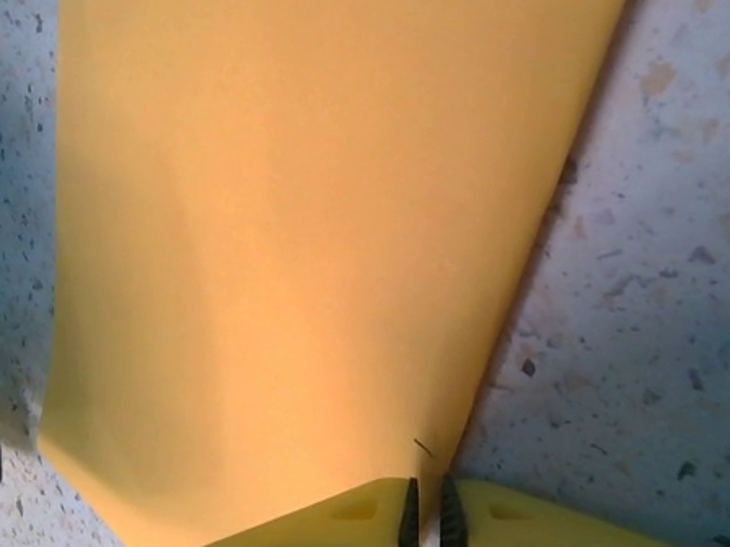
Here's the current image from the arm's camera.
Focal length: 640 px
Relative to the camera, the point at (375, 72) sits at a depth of 3.4 inches.
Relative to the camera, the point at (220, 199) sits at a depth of 4.3 inches.
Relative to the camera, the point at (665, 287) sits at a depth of 2.7 inches.
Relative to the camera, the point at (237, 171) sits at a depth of 4.2 inches.
